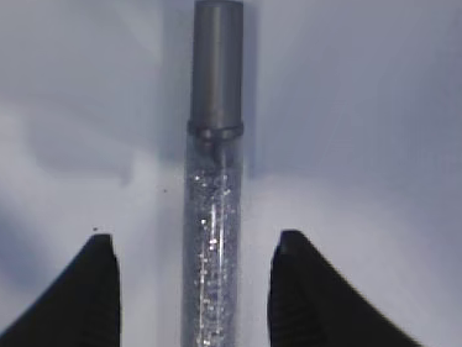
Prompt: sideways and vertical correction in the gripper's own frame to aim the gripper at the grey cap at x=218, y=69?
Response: Right 7 millimetres and up 26 millimetres.

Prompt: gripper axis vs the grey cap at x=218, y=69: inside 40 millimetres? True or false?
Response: True.

